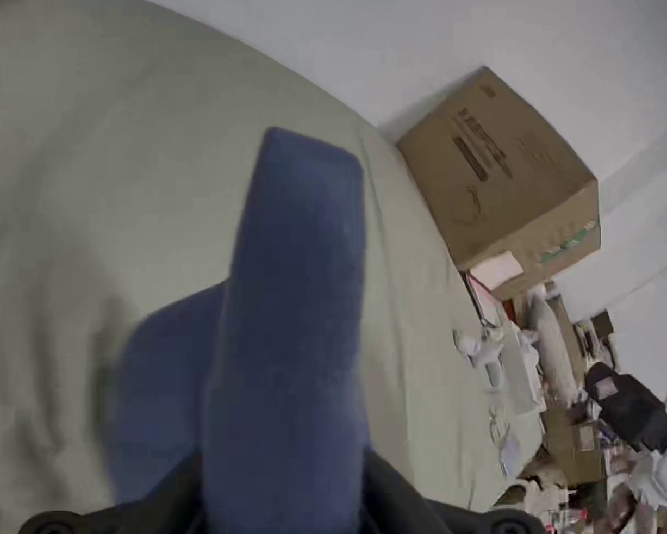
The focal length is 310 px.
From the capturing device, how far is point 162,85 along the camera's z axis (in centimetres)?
36.1

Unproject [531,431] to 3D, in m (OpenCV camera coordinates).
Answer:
(0.680, 0.515, 0.802)

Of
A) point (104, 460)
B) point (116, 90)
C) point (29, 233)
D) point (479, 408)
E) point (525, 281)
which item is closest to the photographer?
point (104, 460)

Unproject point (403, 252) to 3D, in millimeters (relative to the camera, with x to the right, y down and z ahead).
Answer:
(139, -30, 610)

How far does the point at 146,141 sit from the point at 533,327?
4.389 ft

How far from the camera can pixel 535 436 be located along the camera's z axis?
2.682 feet

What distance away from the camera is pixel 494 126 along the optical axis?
0.880 m

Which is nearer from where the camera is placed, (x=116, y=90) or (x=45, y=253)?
(x=45, y=253)

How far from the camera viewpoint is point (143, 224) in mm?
238

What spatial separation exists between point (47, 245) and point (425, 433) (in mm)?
478

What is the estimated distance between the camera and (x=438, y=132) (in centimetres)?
104.5

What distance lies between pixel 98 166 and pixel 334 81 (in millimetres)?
896

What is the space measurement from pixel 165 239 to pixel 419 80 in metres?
1.076

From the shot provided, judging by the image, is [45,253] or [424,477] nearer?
[45,253]

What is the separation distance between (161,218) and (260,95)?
1.403 ft

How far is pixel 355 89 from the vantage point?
96.2cm

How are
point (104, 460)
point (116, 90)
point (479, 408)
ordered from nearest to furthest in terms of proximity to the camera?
point (104, 460), point (116, 90), point (479, 408)

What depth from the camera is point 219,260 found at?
11.09 inches

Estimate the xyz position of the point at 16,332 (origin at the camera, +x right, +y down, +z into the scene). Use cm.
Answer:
(-20.3, 4.0, 12.3)

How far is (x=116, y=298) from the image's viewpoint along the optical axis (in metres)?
0.190

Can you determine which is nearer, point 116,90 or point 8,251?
point 8,251

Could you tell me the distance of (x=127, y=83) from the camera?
0.312 meters

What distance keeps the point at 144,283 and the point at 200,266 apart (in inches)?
2.24
